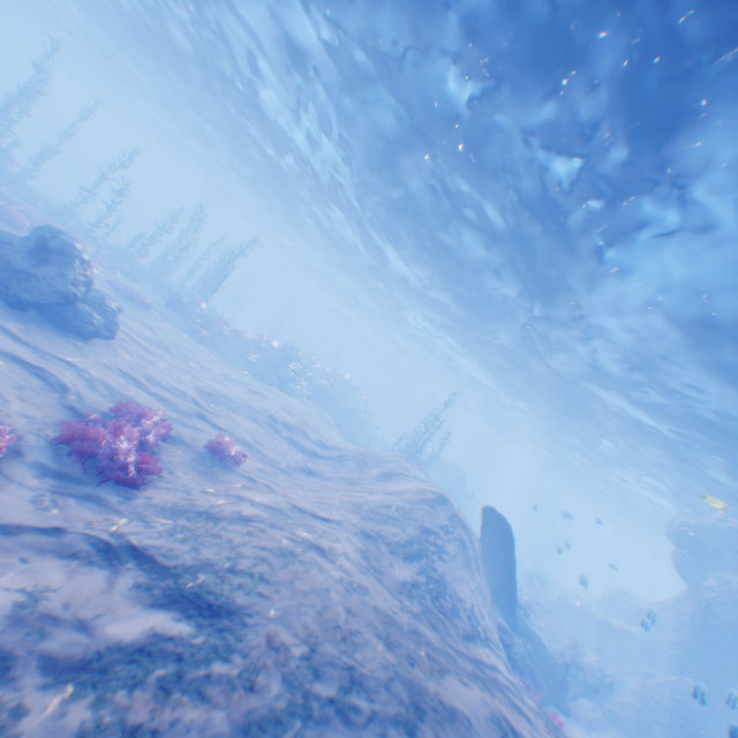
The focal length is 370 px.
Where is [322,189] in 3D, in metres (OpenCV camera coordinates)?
(-3.04, -11.65, 23.98)

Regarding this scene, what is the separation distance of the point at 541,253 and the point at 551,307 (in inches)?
143

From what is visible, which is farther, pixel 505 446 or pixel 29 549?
pixel 505 446

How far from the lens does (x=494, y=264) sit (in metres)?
17.3

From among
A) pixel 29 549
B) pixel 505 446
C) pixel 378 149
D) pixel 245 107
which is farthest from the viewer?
pixel 505 446

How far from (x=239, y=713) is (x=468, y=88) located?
1374cm

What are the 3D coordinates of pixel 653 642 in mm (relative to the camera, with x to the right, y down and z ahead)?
(15912, 15331, 20656)

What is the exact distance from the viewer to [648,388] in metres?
17.1

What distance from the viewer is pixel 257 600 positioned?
4.86 m

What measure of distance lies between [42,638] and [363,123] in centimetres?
1737

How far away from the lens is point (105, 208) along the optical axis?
7719 cm

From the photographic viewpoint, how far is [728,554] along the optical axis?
19.5 m

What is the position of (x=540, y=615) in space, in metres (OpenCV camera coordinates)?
(12.01, 17.26, 25.88)

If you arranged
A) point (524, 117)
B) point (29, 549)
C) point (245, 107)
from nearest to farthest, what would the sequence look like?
point (29, 549) < point (524, 117) < point (245, 107)

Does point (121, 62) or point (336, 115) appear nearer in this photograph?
point (336, 115)

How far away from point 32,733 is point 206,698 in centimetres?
127

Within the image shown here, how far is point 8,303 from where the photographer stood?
9.76m

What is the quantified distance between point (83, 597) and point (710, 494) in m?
30.3

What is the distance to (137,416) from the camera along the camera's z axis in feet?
28.1

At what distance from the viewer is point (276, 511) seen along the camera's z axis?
7.59 metres

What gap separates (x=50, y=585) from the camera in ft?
13.2

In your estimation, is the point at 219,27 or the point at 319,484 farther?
the point at 219,27

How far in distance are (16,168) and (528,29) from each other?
32.2 metres
